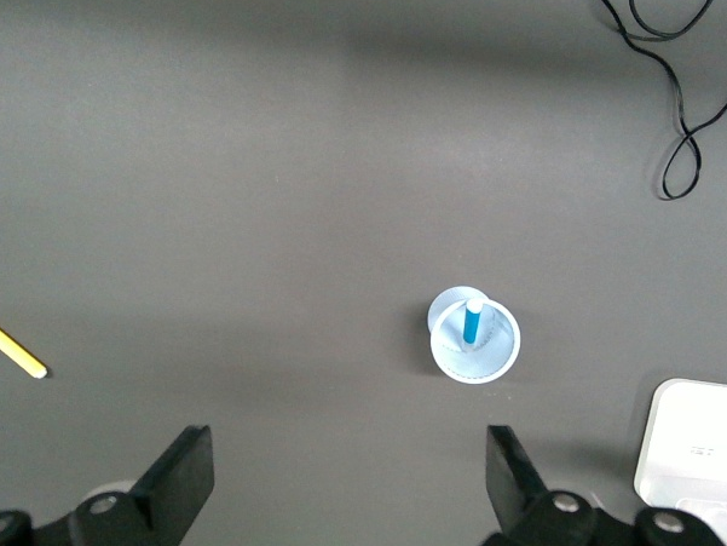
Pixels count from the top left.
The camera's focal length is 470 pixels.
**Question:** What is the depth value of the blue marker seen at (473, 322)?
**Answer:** About 475 mm.

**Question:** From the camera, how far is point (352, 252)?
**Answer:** About 562 mm.

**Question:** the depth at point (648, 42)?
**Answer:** About 518 mm.

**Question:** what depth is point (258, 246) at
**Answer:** About 565 mm.

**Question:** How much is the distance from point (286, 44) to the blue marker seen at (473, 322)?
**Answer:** About 373 mm.

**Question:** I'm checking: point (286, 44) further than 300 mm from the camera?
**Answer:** Yes.

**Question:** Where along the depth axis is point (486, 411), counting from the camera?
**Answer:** About 584 mm.

